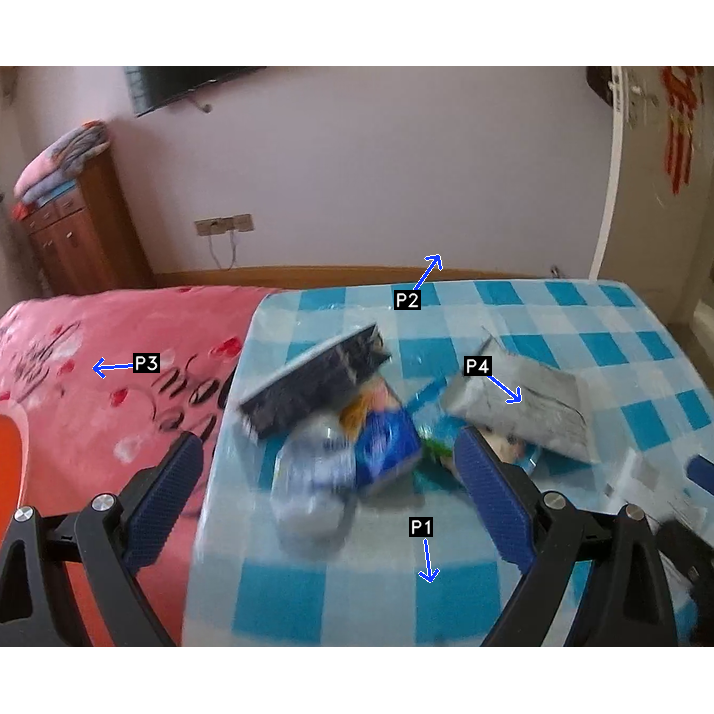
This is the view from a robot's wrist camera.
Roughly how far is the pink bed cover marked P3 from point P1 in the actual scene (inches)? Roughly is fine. The distance is about 25 inches.
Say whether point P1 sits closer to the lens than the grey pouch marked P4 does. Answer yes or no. Yes.
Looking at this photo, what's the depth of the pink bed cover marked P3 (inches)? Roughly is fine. Maybe 19 inches.
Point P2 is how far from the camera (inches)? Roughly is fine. 55 inches from the camera.
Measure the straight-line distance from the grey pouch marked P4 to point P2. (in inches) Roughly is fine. 52 inches or so.
